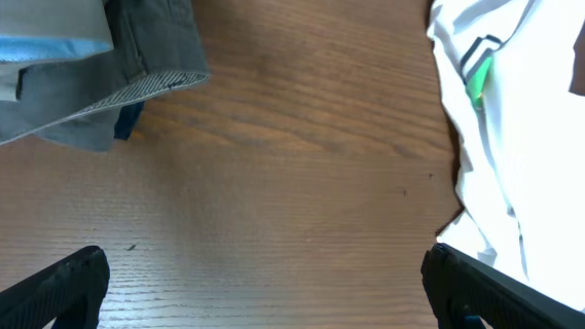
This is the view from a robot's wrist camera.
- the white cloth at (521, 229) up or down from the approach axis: down
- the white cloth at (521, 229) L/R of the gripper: right
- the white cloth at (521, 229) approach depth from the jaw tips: 0.210 m
